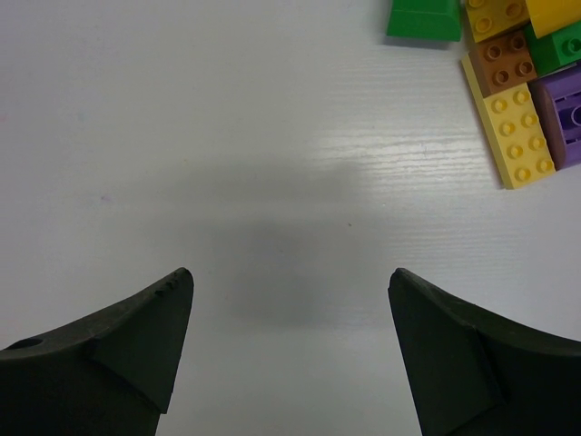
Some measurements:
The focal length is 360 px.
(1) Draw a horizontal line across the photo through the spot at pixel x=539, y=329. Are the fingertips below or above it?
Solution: above
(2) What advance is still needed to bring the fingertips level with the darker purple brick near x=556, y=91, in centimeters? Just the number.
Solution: 12.4
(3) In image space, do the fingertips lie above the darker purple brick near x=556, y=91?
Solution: no
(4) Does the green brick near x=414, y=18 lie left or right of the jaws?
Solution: right
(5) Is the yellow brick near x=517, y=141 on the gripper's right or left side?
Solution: right
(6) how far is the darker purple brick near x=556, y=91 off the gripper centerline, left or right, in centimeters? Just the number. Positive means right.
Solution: 16.7
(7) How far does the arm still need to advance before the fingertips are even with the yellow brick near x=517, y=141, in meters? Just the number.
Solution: 0.112
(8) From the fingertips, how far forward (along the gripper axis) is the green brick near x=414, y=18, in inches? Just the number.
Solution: 6.2
